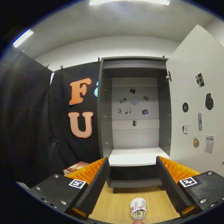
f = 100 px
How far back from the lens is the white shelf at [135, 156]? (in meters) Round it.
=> ~0.49 meters
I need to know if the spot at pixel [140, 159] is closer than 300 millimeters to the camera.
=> no
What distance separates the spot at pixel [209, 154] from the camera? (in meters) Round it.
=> ~0.16 meters
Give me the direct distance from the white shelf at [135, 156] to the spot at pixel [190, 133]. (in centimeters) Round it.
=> ~33 centimeters
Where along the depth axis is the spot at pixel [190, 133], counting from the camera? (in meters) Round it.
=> ~0.27 meters
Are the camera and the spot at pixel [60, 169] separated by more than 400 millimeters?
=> yes
